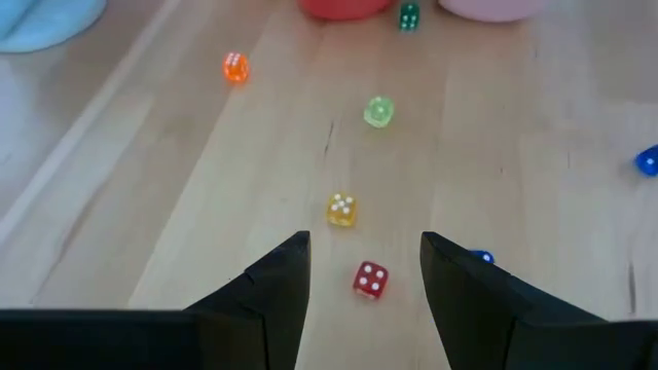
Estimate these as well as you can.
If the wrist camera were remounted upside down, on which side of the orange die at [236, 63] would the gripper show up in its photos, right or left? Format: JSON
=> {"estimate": "left"}
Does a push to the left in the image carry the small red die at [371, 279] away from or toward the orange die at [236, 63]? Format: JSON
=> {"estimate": "toward"}
